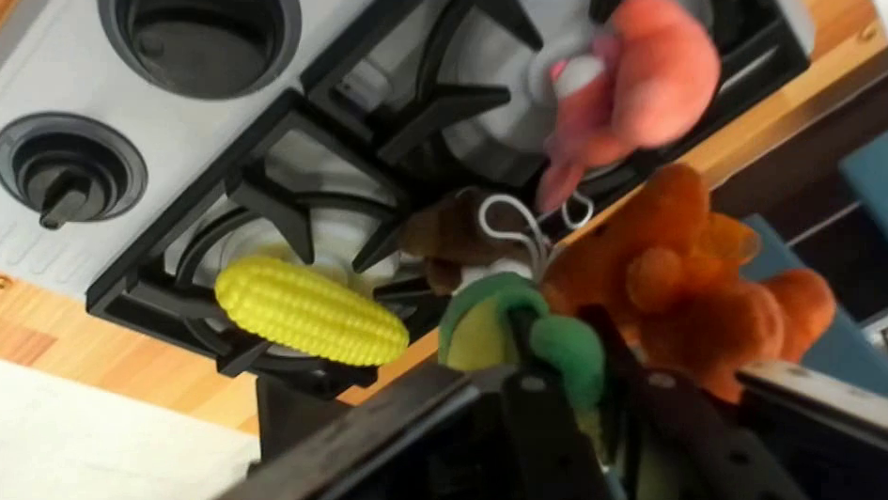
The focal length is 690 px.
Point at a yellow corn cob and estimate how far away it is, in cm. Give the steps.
Location: (313, 311)
Opposite edges: (298, 351), (325, 276)
Apparent span = sqrt((325 - 298)^2 + (351 - 276)^2) = 80 px
Actual span ≈ 3.4 cm
Depth = focal length * actual span / apparent span = 690 * 3.4 / 80 = 29.3 cm
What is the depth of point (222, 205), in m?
0.262
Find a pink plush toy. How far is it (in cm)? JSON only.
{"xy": [664, 74], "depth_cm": 20.6}
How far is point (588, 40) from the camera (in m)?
0.229
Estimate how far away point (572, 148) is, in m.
0.228
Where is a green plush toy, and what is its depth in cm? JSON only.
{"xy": [568, 347], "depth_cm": 14.0}
